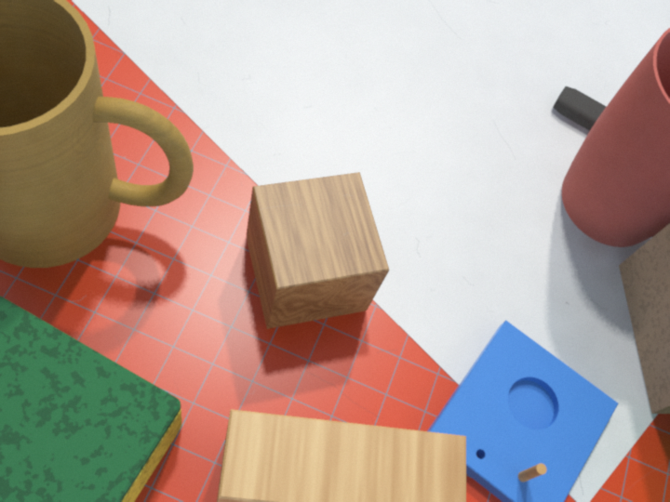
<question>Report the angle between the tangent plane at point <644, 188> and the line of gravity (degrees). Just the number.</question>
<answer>2</answer>
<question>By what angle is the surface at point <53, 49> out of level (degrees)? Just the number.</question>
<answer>90</answer>
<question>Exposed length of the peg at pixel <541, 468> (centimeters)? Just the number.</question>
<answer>2.0</answer>
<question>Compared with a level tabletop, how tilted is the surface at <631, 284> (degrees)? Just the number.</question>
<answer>90</answer>
